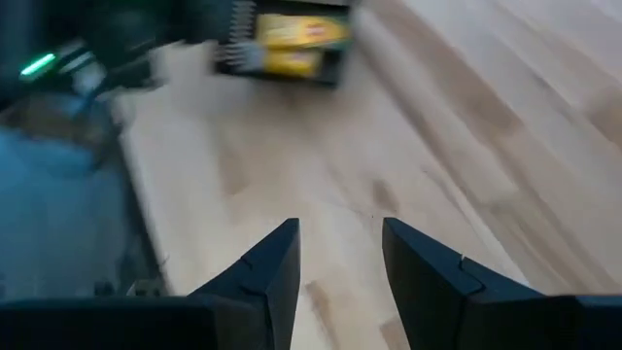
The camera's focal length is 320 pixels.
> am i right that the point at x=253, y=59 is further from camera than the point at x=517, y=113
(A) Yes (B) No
(A) Yes
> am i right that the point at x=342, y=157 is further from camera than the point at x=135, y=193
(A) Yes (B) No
(B) No
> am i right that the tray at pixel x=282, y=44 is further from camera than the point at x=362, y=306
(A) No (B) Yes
(B) Yes
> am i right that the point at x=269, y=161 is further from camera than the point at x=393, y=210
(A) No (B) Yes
(B) Yes
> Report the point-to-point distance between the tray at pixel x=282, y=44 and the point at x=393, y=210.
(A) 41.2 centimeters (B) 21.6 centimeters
(B) 21.6 centimeters
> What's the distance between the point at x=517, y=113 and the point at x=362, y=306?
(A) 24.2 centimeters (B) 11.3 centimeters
(A) 24.2 centimeters
